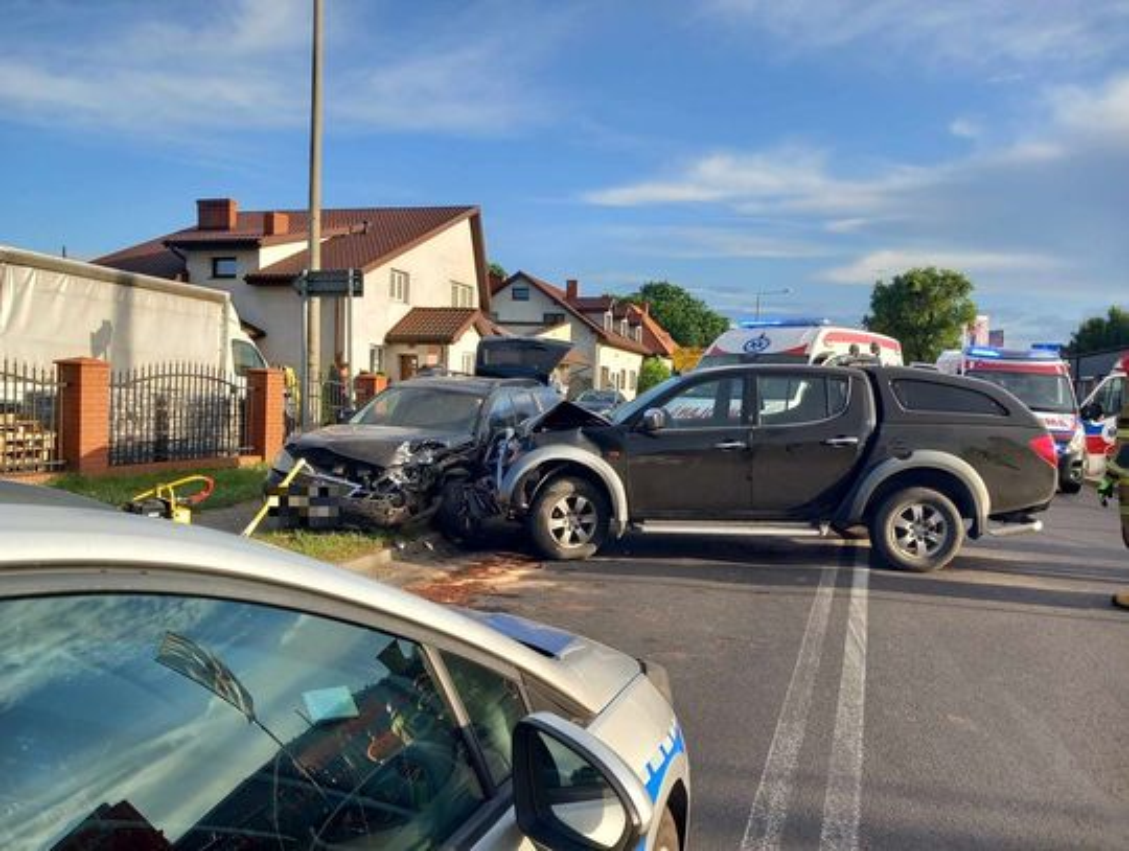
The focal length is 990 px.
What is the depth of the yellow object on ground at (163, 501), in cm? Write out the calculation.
Opposite edges: (123, 510), (215, 484)
Real span ≈ 38.9 cm
Apparent span = √((215 − 123)² + (510 − 484)²) = 96 px
Distance from the camera = focal length × real span / apparent span = 990 × 38.9 / 96 = 401.2 cm
